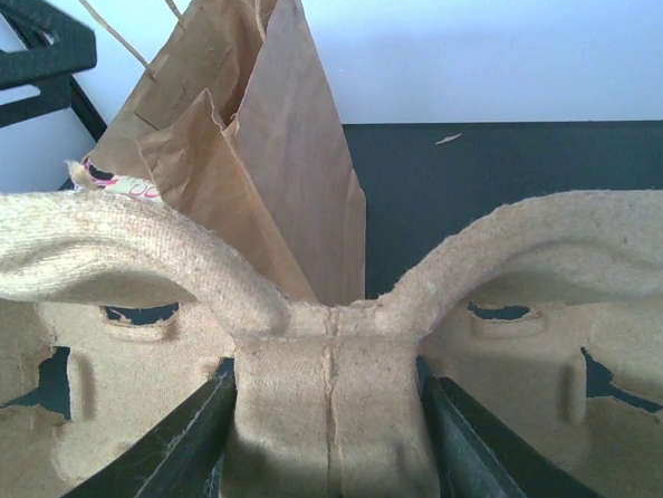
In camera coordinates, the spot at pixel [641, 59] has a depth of 54.3 cm.
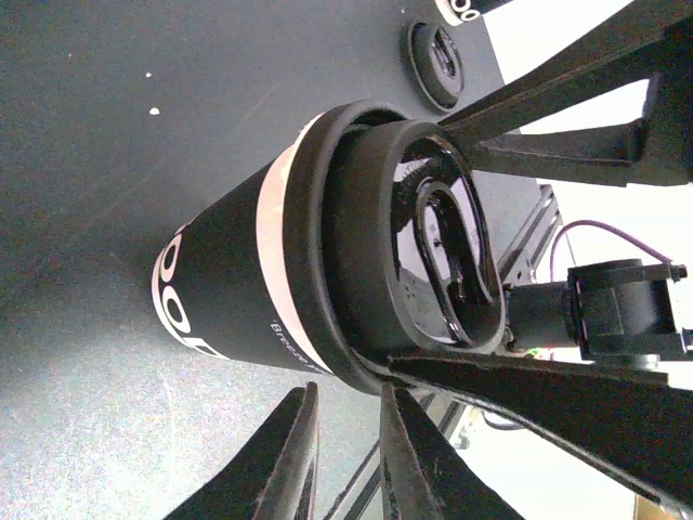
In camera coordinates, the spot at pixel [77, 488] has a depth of 15.0 cm.
